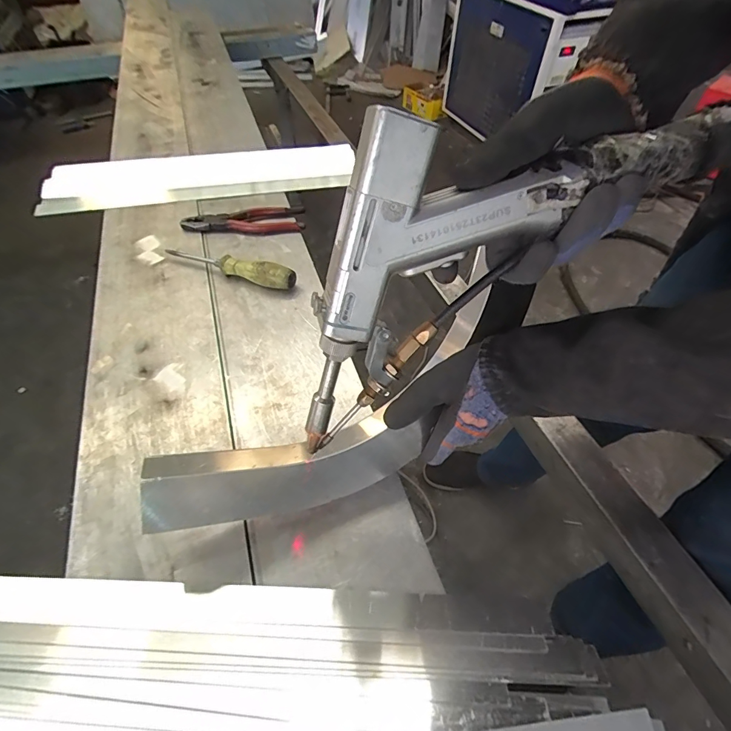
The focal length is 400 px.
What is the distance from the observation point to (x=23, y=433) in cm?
113.8

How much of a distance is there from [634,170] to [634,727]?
0.353 metres

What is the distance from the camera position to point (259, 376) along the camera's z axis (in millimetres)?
467

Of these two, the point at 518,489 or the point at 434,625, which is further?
the point at 518,489

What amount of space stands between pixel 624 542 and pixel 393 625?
1.085 ft

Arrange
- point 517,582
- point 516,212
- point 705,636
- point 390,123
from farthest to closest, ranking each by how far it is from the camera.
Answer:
point 517,582 > point 705,636 > point 516,212 > point 390,123

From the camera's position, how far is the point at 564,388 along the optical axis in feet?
0.936

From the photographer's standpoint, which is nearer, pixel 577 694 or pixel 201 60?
pixel 577 694

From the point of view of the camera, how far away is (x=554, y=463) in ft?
1.841

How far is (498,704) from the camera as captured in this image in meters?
0.281

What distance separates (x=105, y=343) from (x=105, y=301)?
7.8cm

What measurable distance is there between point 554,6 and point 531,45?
5.07 inches

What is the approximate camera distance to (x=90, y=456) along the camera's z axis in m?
0.404

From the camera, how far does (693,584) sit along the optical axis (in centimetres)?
44.6

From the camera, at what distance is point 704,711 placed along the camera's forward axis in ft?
2.559

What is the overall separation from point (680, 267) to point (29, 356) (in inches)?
65.42

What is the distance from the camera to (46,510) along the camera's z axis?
38.92 inches

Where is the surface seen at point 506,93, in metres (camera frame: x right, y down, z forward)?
(0.641, -1.237, 1.817)

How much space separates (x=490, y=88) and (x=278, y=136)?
106.7 cm

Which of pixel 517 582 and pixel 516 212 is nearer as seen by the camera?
pixel 516 212

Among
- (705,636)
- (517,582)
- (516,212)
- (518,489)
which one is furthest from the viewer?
(518,489)

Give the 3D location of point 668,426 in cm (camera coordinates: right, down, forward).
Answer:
(21.0, 4.2, 27.6)

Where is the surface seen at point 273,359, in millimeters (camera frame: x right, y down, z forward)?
(-112, -7, 487)
